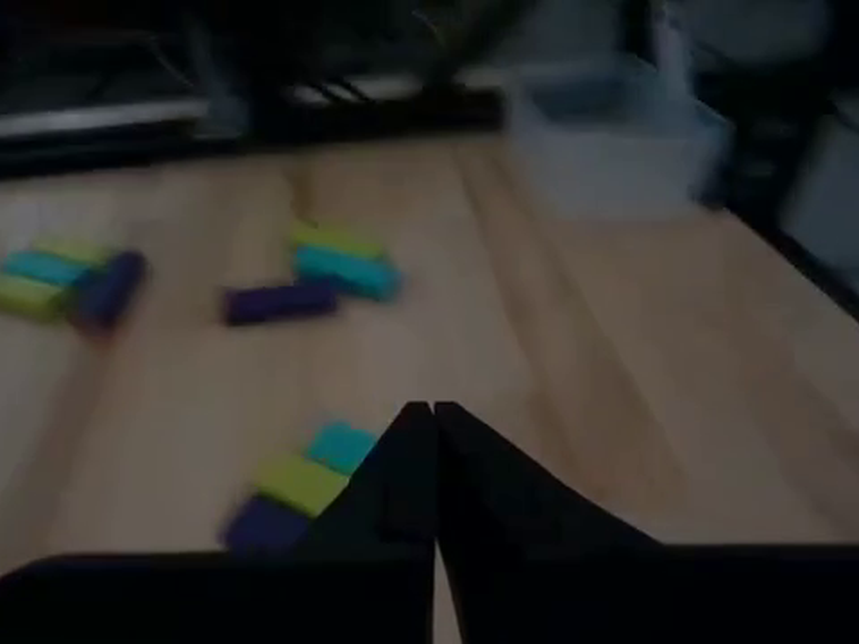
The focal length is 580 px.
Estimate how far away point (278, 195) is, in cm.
50.6
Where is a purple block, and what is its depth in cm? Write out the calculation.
Location: (297, 301)
Endpoints: (225, 308), (335, 297)
Size in the image = sqrt((335 - 225)^2 + (308 - 297)^2) = 111 px
Actual size: about 7.1 cm
Distance = focal length * actual size / size in the image = 580 * 7.1 / 111 = 37.1 cm
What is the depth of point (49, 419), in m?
0.32
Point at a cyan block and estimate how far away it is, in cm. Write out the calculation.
Location: (340, 446)
Endpoints: (331, 467), (350, 426)
Size in the image = sqrt((350 - 331)^2 + (467 - 426)^2) = 45 px
Actual size: about 2.2 cm
Distance = focal length * actual size / size in the image = 580 * 2.2 / 45 = 28.4 cm
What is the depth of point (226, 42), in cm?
51.8
